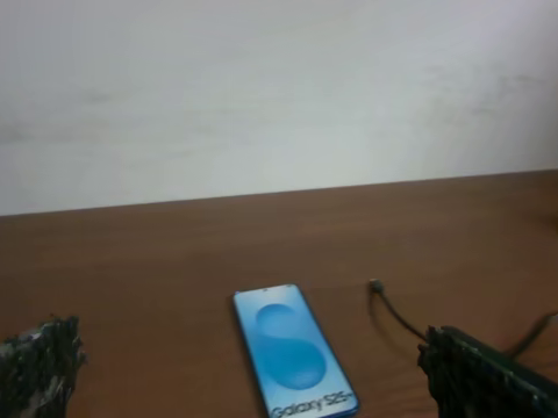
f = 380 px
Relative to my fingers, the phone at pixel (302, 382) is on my right.
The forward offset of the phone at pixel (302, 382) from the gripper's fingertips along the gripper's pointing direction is 0.153m.
